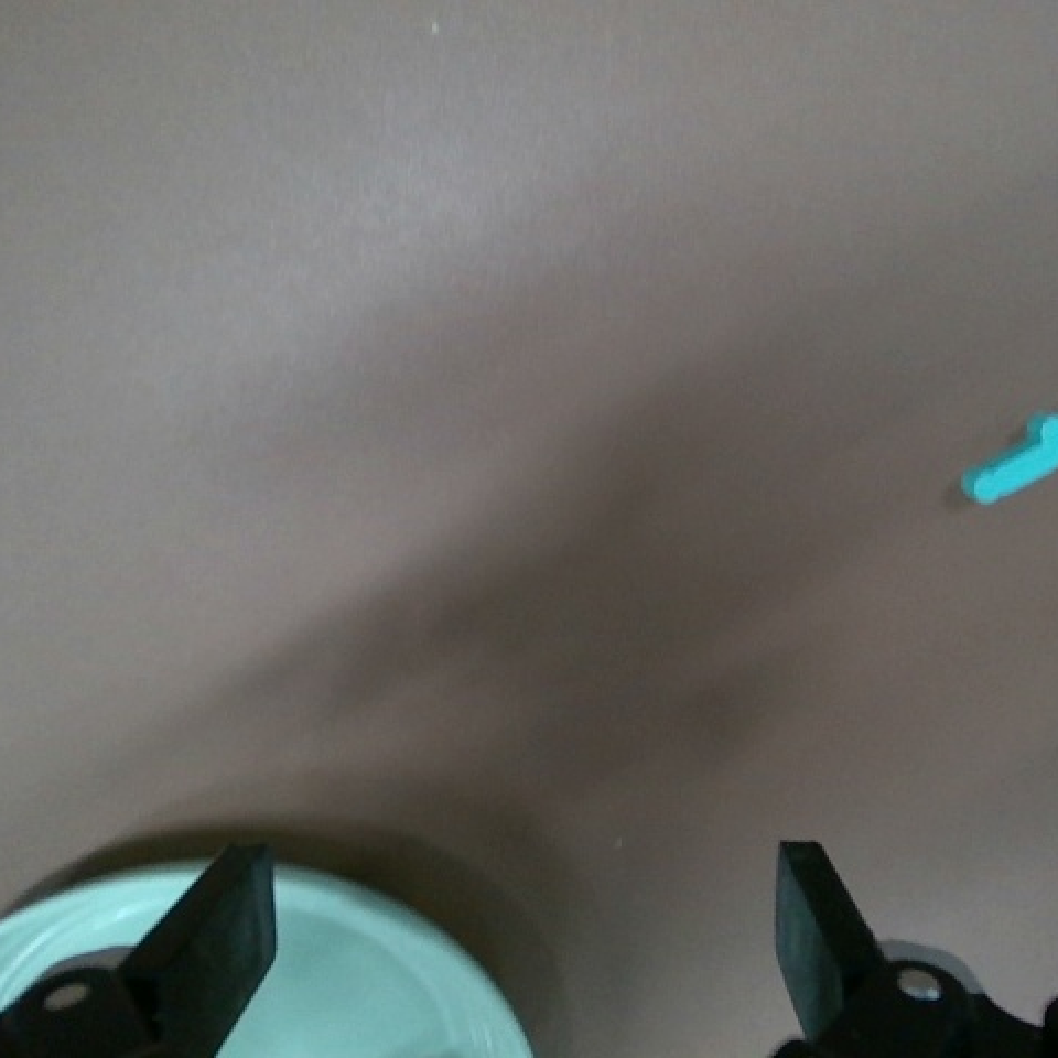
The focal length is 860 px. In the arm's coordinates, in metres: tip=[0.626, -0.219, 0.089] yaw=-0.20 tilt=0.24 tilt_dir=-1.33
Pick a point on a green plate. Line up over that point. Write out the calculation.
Green plate: at (378, 981)
Spot straight below the gripper: (513, 653)
Error right in the image ~ -0.048 m
Error up in the image ~ -0.104 m
Image right, in the arm's axes = (cos(yaw), sin(yaw)) = (cos(-0.20), sin(-0.20)) = (0.980, -0.199)
Image up, in the arm's axes = (-sin(yaw), cos(yaw)) = (0.199, 0.980)
Move = error right * image right + error up * image up = -0.048 * (0.980, -0.199) + (-0.104) * (0.199, 0.980) = (-0.068, -0.092) m
New position = tip + move = (0.626, -0.219) + (-0.068, -0.092) = (0.558, -0.311) m
Distance to move = sqrt((-0.068)**2 + (-0.092)**2) = 0.114 m
Already lined up (within 0.02 m)? 0.114 >= 0.02, so no
